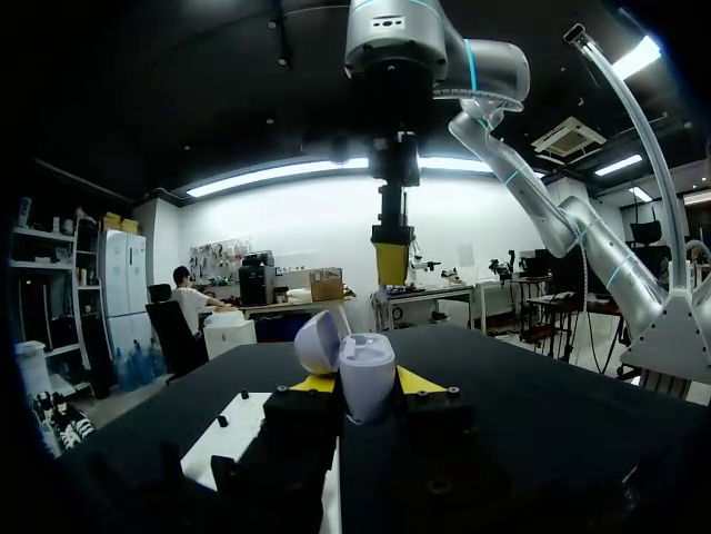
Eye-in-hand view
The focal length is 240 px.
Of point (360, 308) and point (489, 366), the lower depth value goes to point (489, 366).
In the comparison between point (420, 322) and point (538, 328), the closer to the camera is point (538, 328).
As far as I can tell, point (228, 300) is 2.9 m from the camera.
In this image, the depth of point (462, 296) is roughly 2.7 m.
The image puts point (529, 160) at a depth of 2.9 m.
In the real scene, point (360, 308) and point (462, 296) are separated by 1.3 m, point to point.
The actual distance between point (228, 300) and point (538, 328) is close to 4.1 m.
